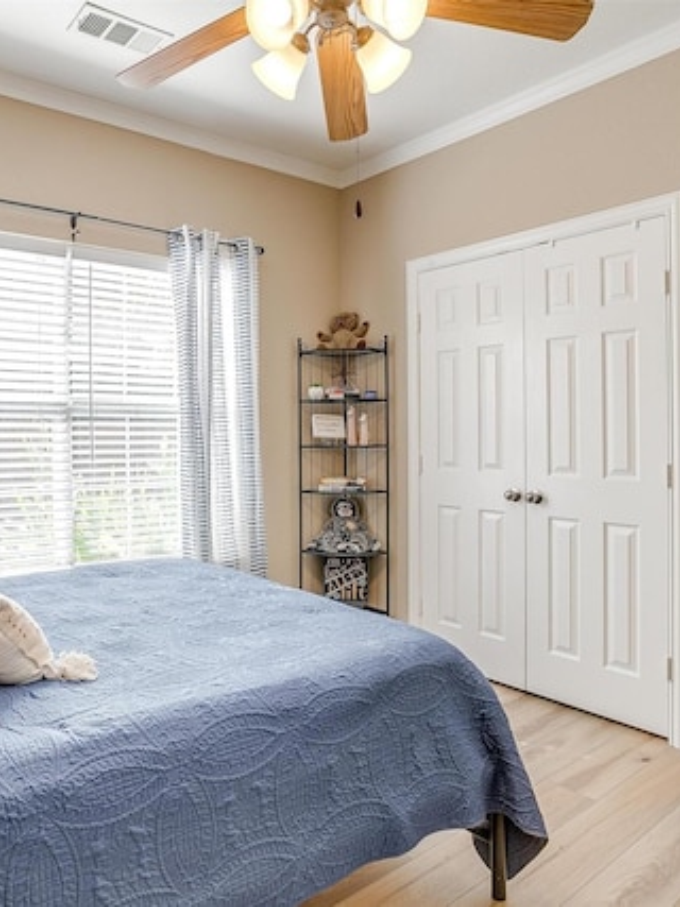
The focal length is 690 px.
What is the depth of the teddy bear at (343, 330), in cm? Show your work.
Edges: (317, 332), (369, 332)
Physical span ≈ 30.5 cm
Span in the image = 369 - 317 = 52 px
Distance = focal length × physical span / span in the image = 690 × 30.5 / 52 = 404.7 cm
